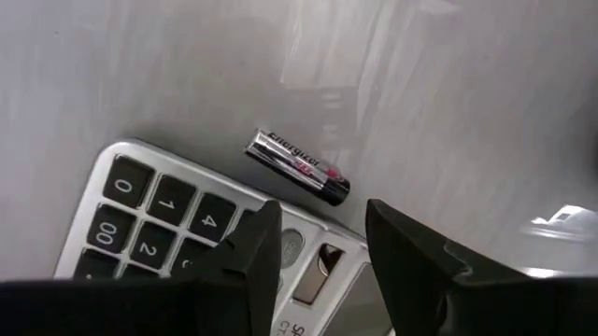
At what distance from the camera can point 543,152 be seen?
0.16 m

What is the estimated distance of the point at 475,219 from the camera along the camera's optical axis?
0.562ft

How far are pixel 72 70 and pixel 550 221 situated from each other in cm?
25.5

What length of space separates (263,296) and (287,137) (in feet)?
0.25

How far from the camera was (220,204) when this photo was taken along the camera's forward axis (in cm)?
11.7

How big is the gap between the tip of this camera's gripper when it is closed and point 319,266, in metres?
0.03

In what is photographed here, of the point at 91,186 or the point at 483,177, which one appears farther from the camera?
the point at 483,177

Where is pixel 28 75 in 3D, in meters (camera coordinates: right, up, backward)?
(-0.099, 0.034, -0.110)

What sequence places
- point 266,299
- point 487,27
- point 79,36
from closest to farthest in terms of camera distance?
point 266,299
point 79,36
point 487,27

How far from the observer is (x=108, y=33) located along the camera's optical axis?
0.360ft

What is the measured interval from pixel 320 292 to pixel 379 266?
46 mm

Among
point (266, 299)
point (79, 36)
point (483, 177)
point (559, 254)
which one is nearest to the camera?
point (266, 299)

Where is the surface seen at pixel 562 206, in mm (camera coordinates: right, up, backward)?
(157, -23, -179)

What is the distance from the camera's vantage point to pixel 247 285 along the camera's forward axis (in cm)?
6.0

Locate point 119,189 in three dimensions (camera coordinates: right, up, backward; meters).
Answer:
(-0.067, -0.008, -0.111)

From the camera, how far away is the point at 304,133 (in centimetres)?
13.6

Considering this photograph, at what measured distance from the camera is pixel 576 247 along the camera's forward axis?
0.629 ft

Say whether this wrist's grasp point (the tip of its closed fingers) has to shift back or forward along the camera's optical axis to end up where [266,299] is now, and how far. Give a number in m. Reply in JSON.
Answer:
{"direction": "back", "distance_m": 0.031}

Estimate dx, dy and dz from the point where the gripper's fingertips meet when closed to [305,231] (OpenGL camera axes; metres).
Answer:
(-0.008, -0.007, -0.011)

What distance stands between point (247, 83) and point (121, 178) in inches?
2.36

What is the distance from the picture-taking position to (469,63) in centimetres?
13.9

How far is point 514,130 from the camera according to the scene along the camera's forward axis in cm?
15.5

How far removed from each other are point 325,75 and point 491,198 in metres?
0.12

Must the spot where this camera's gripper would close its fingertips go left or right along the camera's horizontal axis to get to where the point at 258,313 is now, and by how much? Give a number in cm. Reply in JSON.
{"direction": "left", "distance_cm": 2.0}

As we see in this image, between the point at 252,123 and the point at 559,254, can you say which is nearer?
the point at 252,123

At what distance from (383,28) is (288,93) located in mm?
49

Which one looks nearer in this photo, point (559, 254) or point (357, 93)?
point (357, 93)
